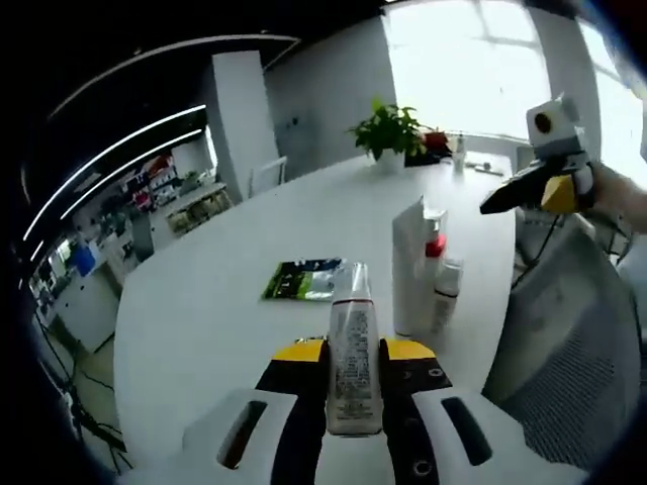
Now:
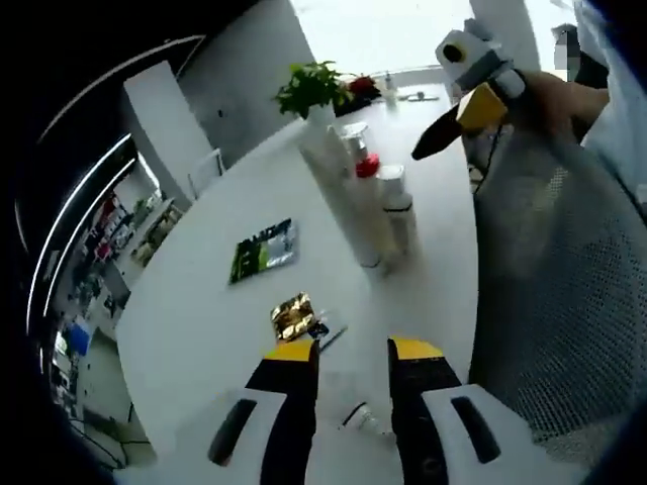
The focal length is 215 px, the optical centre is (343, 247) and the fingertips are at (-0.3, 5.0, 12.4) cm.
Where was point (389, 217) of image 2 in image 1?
[437, 299]
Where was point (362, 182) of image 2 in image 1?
[427, 261]
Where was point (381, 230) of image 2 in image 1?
[425, 308]
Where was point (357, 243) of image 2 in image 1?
[403, 313]
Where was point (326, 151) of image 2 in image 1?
[412, 227]
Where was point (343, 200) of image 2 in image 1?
[406, 271]
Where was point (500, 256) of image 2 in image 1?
[516, 355]
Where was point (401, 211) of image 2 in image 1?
[449, 297]
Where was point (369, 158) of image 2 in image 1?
[438, 239]
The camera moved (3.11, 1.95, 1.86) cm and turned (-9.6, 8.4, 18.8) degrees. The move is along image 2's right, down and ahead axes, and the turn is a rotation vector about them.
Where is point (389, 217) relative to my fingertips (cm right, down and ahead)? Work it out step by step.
Match in image 1: (437, 299)
Lens distortion: too large to triangulate
Depth by eye ≈ 22.0 cm
Right of the camera ≈ 4.8 cm
Down from the camera ≈ -3.2 cm
Offset = (right, down, depth) - fingertips = (4.8, -3.2, 22.0) - (-0.3, 5.0, 12.4) = (5.1, -8.2, 9.6) cm
Would the fingertips close on that exact spot? no
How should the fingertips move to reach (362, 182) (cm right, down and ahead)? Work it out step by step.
Match in image 1: (427, 261)
Lens distortion: too large to triangulate
Depth by eye ≈ 19.7 cm
Right of the camera ≈ 1.8 cm
Down from the camera ≈ -6.2 cm
Offset = (right, down, depth) - fingertips = (1.8, -6.2, 19.7) - (-0.3, 5.0, 12.4) = (2.1, -11.2, 7.3) cm
Would the fingertips close on that exact spot? no
